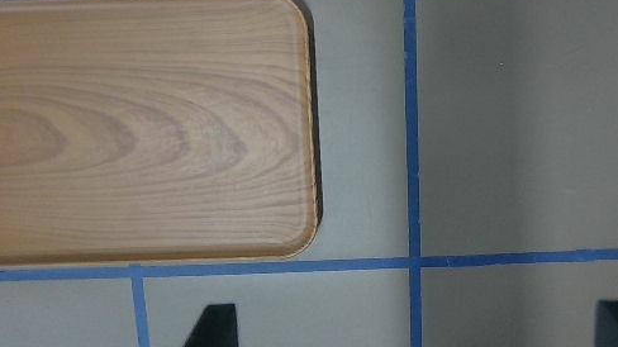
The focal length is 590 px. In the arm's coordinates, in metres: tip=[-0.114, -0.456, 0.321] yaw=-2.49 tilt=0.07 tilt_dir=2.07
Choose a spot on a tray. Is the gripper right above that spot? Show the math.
Tray: at (137, 128)
Going straight down, the gripper lands at: (386, 108)
Error right in the picture ≈ -0.205 m
Error up in the picture ≈ -0.015 m
Picture right, in the arm's axes = (cos(yaw), sin(yaw)) = (cos(-2.49), sin(-2.49)) = (-0.795, -0.606)
Picture up, in the arm's axes = (-sin(yaw), cos(yaw)) = (0.606, -0.795)
Move = error right · picture right + error up · picture up = -0.205 · (-0.795, -0.606) + (-0.015) · (0.606, -0.795) = (0.154, 0.136) m
New position = tip + move = (-0.114, -0.456) + (0.154, 0.136) = (0.040, -0.320) m
Distance to move = √(0.154² + 0.136²) = 0.205 m
Lined up (within 0.02 m)? 0.205 ≥ 0.02, so no
